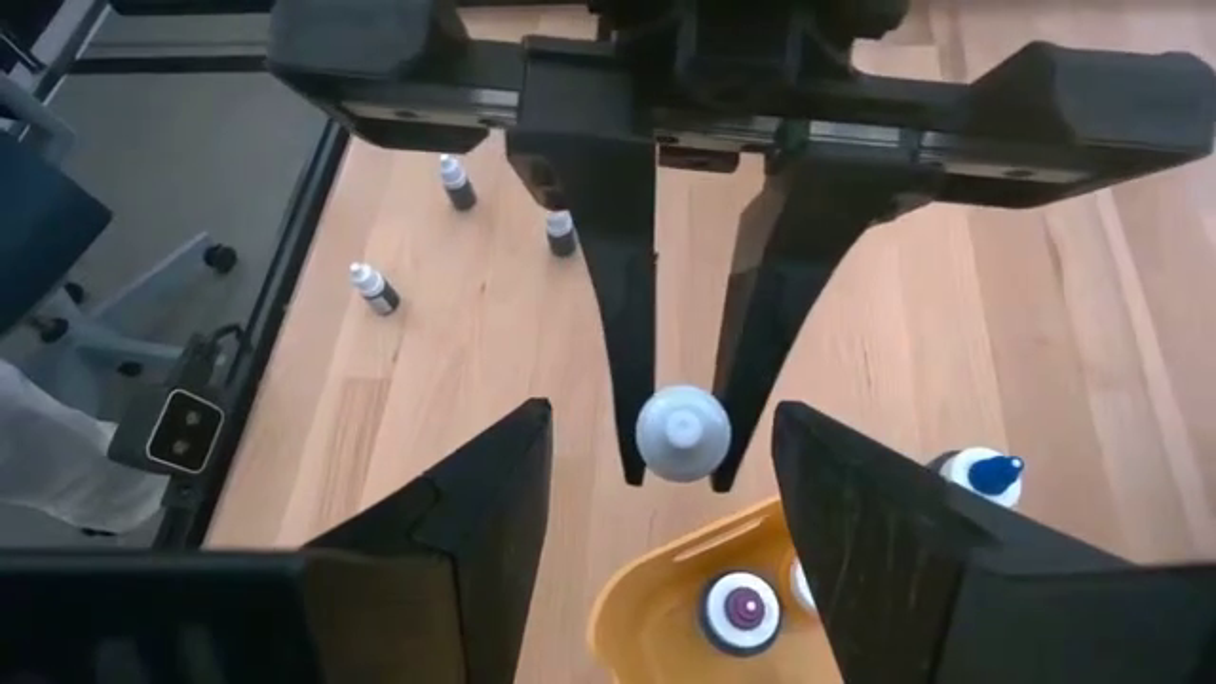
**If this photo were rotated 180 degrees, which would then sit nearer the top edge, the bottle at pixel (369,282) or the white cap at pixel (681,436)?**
the white cap

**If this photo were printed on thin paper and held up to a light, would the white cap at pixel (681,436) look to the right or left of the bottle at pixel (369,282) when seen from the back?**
left

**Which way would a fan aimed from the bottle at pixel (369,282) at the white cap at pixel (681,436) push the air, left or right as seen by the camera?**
right

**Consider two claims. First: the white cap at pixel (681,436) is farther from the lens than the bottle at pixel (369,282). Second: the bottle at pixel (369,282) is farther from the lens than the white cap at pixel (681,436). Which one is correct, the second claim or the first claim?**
the second claim

